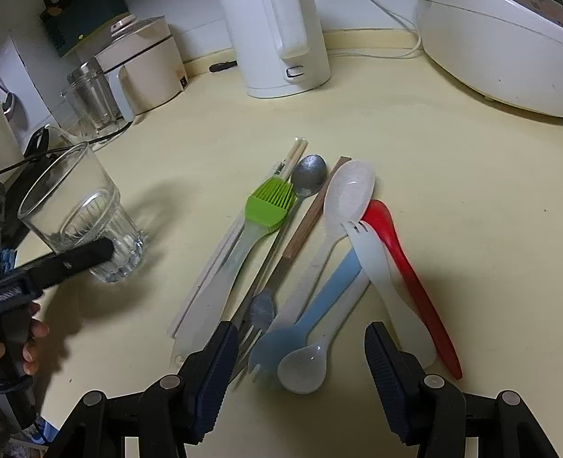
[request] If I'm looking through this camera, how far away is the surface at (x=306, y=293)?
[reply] Roughly 6.7 inches from the viewpoint.
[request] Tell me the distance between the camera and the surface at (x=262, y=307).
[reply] It's 6.6 inches away.
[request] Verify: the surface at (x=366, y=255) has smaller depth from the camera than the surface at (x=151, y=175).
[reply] yes
